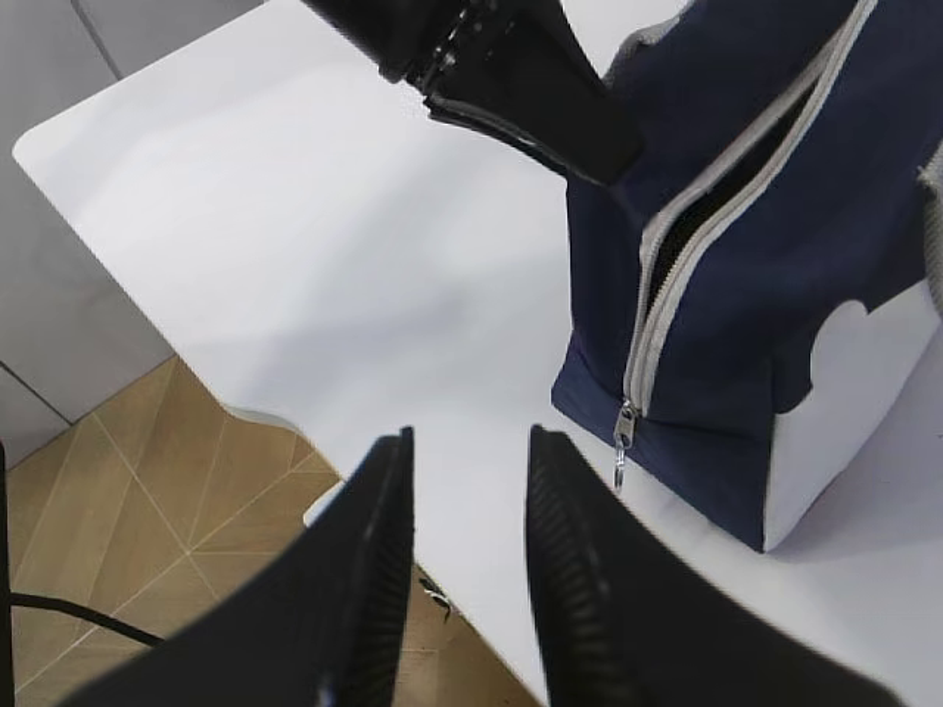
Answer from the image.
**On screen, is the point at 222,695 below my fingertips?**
Yes.

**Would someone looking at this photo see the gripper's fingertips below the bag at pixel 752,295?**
Yes.

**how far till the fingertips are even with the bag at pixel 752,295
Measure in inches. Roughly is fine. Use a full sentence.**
To be level with the bag at pixel 752,295, the gripper must still advance 5 inches.

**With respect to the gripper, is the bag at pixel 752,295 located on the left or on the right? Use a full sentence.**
The bag at pixel 752,295 lies to the gripper's right.

